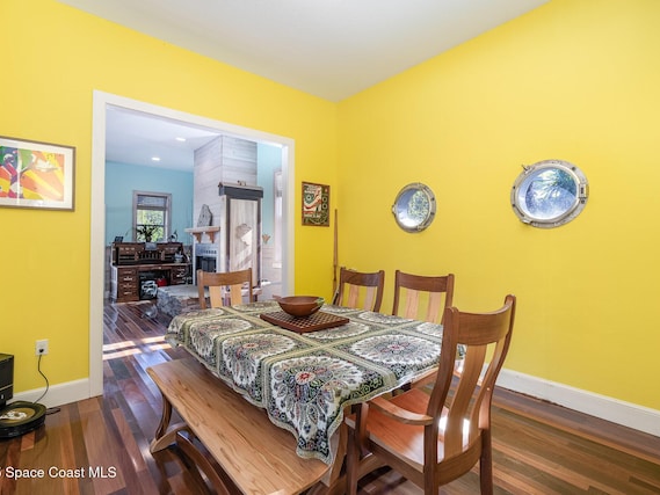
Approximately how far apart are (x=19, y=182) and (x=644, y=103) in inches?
154

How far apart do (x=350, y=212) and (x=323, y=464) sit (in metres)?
2.91

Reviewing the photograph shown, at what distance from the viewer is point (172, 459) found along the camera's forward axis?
1705 millimetres

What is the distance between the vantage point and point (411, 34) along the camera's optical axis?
264 cm

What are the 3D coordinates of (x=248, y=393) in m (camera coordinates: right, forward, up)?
(-0.31, 1.25, -0.56)

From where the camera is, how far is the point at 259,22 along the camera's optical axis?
251cm

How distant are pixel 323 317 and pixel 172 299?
3.35m

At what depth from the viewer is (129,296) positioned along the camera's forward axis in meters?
5.91

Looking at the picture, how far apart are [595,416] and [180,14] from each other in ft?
13.0

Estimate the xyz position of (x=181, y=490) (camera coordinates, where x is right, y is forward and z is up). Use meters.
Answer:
(-0.68, 1.49, -1.11)

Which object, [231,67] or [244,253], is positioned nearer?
[231,67]

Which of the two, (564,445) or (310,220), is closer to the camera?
(564,445)

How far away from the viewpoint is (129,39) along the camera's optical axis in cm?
253

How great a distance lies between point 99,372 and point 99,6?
2.62 metres

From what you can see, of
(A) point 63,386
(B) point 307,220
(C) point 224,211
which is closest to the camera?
(A) point 63,386

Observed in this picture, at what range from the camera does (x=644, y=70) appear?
1938mm

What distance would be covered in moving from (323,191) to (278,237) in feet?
9.48

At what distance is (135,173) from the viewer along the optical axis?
7526 millimetres

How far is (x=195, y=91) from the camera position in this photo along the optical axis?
2.87 metres

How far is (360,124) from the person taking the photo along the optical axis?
3.67 metres

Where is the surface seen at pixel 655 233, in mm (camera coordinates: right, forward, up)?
(1895, 1908, 81)

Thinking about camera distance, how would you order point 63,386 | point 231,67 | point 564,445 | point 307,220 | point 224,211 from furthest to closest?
point 224,211, point 307,220, point 231,67, point 63,386, point 564,445

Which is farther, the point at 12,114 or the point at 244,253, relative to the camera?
the point at 244,253
